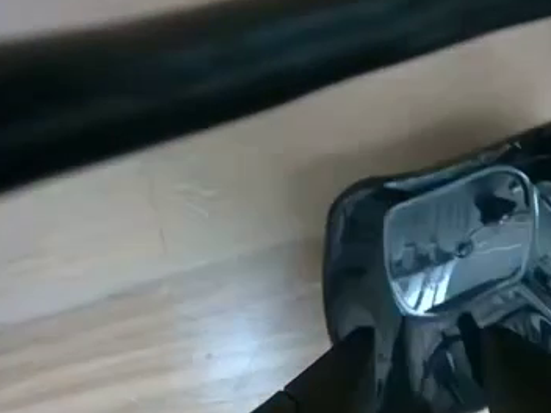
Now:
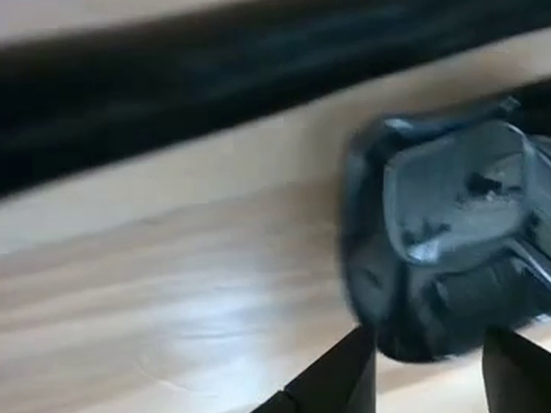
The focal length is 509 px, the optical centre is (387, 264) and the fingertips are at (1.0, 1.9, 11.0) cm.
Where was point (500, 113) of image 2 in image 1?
[501, 158]
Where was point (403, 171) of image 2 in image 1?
[394, 217]
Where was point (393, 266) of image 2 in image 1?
[393, 323]
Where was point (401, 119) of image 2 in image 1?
[393, 178]
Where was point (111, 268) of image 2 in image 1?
[91, 343]
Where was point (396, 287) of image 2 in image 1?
[396, 343]
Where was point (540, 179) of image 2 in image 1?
[546, 229]
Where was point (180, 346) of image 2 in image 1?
out of view
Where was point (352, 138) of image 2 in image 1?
[342, 198]
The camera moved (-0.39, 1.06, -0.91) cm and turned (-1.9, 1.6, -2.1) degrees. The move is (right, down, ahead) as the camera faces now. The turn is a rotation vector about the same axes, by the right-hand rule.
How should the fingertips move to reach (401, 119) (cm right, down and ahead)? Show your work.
In image 1: (393, 178)
Lens distortion: small
Corrected for the turn = (393, 178) rotated by (1.9, -1.6, 2.1) degrees = (382, 161)
Disparity in y = 161 − 119 = 42 px
Pixels from centre = 161 − 264 = -103 px
Depth = (focal length × move down − pixels from centre × move ahead) / disparity = (509 × 1.06 − (-103) × (-0.91)) / 42 = (539.54 − 93.73) / 42 = 445.81 / 42 = 10.6 cm
Right of the camera = (x − centre x) × depth / focal length = (401 − 387) × 10.6 / 509 = 0.3 cm
Down from the camera = (y − centre y) × depth / focal length = (119 − 264) × 10.6 / 509 = -3.0 cm
Offset = (right, down, depth) − fingertips = (0.3, -3.0, 10.6) − (1.0, 1.9, 11.0) = (-0.7, -4.9, -0.4) cm
Would closing now pinch that exact spot? no
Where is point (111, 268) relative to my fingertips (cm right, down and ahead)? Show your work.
In image 1: (91, 343)
Lens distortion: small
Corrected for the turn = (91, 343) rotated by (1.9, -1.6, 2.1) degrees = (71, 316)
Disparity in y = 316 − 268 = 48 px
Pixels from centre = 316 − 264 = 52 px
Depth = (focal length × move down − pixels from centre × move ahead) / disparity = (509 × 1.06 − 52 × (-0.91)) / 48 = (539.54 − (-47.32)) / 48 = 586.86 / 48 = 12.2 cm
Right of the camera = (x − centre x) × depth / focal length = (111 − 387) × 12.2 / 509 = -6.6 cm
Down from the camera = (y − centre y) × depth / focal length = (268 − 264) × 12.2 / 509 = 0.1 cm
Offset = (right, down, depth) − fingertips = (-6.6, 0.1, 12.2) − (1.0, 1.9, 11.0) = (-7.6, -1.8, 1.2) cm
Would closing now pinch that exact spot? no
